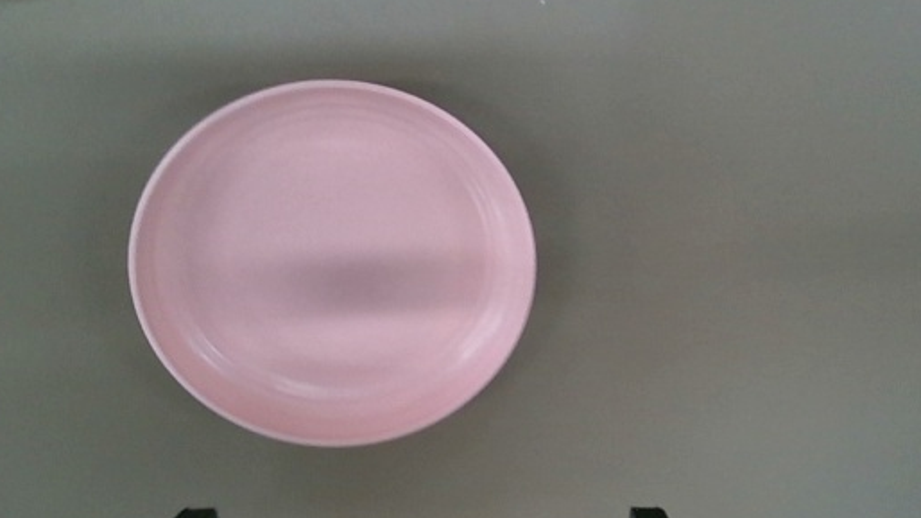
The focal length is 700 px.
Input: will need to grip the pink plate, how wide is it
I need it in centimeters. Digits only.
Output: 19.7
